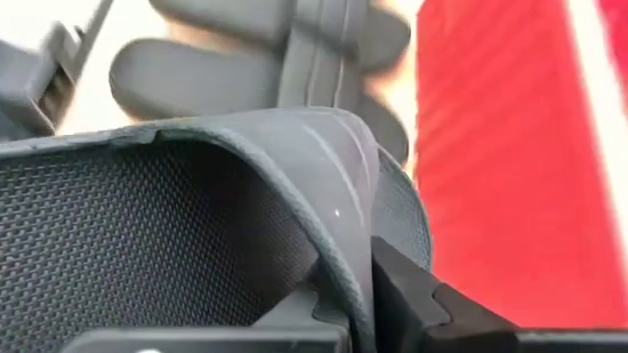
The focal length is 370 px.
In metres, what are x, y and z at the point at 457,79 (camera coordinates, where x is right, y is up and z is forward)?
(0.127, 0.086, 0.327)

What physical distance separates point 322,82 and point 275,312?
27.5 cm

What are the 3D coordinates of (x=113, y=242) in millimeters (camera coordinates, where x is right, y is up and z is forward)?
(-60, -20, 111)

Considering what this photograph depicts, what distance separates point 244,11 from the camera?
0.38 m

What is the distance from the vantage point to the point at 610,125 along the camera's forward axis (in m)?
0.18

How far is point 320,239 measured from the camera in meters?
0.07

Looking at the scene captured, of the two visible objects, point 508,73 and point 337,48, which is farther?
point 337,48

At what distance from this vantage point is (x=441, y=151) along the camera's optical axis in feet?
1.08

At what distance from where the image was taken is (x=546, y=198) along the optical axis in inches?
7.60

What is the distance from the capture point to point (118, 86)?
0.30 meters

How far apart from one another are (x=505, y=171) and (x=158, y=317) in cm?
21.4

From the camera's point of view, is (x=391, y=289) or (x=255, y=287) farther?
(x=255, y=287)

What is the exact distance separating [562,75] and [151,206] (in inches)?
8.55

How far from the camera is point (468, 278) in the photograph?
24.6cm

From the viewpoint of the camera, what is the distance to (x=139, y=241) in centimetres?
11.5

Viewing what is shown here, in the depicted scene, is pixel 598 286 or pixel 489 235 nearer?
pixel 598 286

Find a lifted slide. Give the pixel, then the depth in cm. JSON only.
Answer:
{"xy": [183, 231], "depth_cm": 12.3}

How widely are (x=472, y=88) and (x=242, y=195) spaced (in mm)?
240
